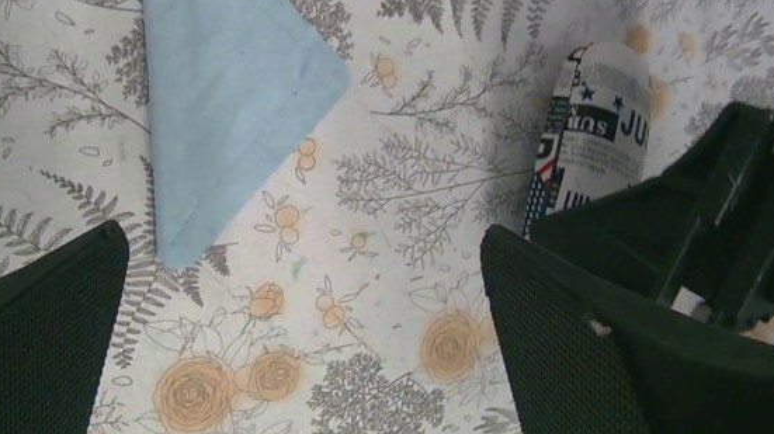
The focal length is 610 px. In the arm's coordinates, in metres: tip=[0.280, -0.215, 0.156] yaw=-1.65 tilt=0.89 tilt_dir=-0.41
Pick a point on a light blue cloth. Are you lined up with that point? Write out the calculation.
Light blue cloth: pixel (247, 76)
Spot straight below the gripper: (194, 187)
Offset right in the picture ≈ 0.027 m
Offset up in the picture ≈ 0.053 m
Picture right, in the arm's axes = (cos(yaw), sin(yaw)) = (cos(-1.65), sin(-1.65)) = (-0.079, -0.997)
Picture up, in the arm's axes = (-sin(yaw), cos(yaw)) = (0.997, -0.079)
Move = offset right * picture right + offset up * picture up = 0.027 * (-0.079, -0.997) + 0.053 * (0.997, -0.079) = (0.051, -0.031) m
Target = tip + move = (0.280, -0.215) + (0.051, -0.031) = (0.331, -0.246) m
Length of the move = sqrt(0.051^2 + (-0.031)^2) = 0.060 m
Lined up (within 0.02 m)? 0.060 >= 0.02, so no
